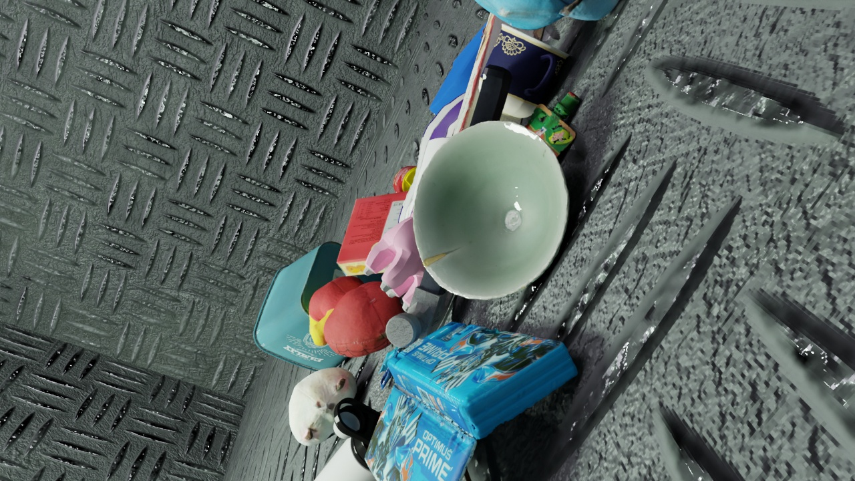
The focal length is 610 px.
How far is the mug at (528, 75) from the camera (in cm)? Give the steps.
Edges: (539, 40), (502, 114)
Actual size parallel to the image plane ≈ 9.6 cm
Size in the image = √((539 - 502)² + (114 - 40)²) = 83 px
Distance = focal length × actual size / size in the image = 610 × 9.6 / 83 = 70.6 cm
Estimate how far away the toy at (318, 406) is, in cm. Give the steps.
Edges: (342, 367), (299, 443)
Actual size parallel to the image plane ≈ 14.7 cm
Size in the image = √((342 - 299)² + (443 - 367)²) = 87 px
Distance = focal length × actual size / size in the image = 610 × 14.7 / 87 = 103.1 cm
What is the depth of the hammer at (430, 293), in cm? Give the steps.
Edges: (508, 70), (401, 348)
Actual size parallel to the image plane ≈ 33.3 cm
Size in the image = √((508 - 401)² + (348 - 70)²) = 298 px
Distance = focal length × actual size / size in the image = 610 × 33.3 / 298 = 68.2 cm
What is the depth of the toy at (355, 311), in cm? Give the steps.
Edges: (307, 311), (402, 310)
Actual size parallel to the image plane ≈ 14.6 cm
Size in the image = √((402 - 307)² + (311 - 310)²) = 95 px
Distance = focal length × actual size / size in the image = 610 × 14.6 / 95 = 93.7 cm
